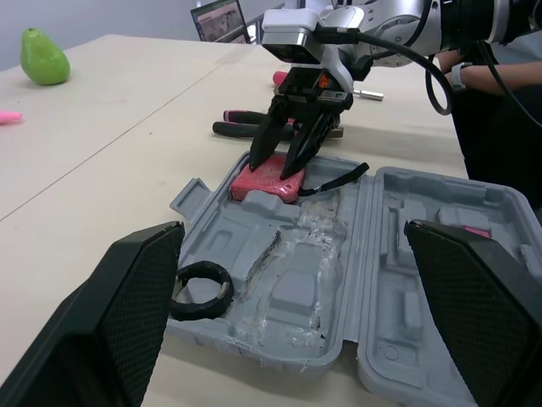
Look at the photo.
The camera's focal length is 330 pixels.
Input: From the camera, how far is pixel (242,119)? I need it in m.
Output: Depth: 0.427 m.
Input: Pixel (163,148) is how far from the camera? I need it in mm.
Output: Somewhere near 387 mm.
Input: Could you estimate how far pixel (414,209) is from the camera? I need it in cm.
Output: The depth is 26.3 cm.
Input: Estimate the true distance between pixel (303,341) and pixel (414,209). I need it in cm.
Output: That's roughly 14.1 cm.
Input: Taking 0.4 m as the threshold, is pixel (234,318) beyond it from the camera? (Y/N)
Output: N
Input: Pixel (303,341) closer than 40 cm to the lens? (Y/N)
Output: Y
